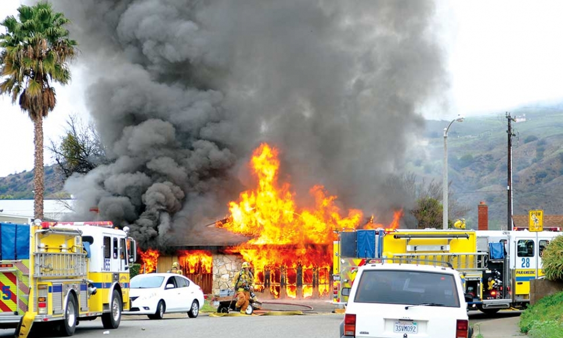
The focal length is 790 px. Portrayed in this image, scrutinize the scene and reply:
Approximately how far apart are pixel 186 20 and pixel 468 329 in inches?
1260

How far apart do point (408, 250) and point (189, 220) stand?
729 inches

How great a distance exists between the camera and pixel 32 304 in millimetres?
14648

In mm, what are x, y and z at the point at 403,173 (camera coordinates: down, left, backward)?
(239, -7168, -46344)

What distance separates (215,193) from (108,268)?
2027cm

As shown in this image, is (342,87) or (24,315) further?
(342,87)

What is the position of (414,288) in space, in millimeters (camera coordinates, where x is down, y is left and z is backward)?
(1472, -1633, -9680)

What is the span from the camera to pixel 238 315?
24.7 meters

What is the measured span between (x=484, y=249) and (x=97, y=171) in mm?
22337

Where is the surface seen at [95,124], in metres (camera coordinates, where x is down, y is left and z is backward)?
(-2.50, 10.52, -44.47)

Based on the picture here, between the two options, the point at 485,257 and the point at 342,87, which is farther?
the point at 342,87

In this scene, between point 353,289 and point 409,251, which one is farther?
point 409,251

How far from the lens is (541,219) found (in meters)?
21.9

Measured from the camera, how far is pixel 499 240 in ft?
71.8

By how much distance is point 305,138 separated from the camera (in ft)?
131

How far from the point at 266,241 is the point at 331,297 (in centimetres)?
369

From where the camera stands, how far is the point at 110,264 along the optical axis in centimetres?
1862

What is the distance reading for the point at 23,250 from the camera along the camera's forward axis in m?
14.6

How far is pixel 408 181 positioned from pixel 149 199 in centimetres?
1998

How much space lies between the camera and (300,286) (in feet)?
110

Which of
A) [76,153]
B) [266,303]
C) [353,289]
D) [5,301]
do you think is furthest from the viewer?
[76,153]

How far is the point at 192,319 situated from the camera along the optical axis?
21.9 m

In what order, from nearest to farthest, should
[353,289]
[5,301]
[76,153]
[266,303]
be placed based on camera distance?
[353,289], [5,301], [266,303], [76,153]
